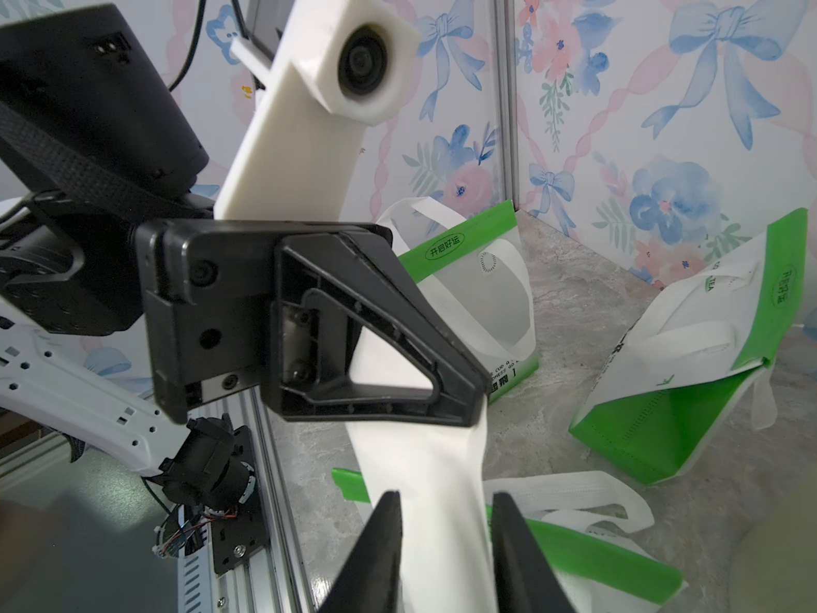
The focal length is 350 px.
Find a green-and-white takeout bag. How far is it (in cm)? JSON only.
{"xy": [701, 344], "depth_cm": 31.0}
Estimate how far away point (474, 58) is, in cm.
69.5
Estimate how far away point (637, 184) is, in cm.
61.3
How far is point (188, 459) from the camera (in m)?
0.419
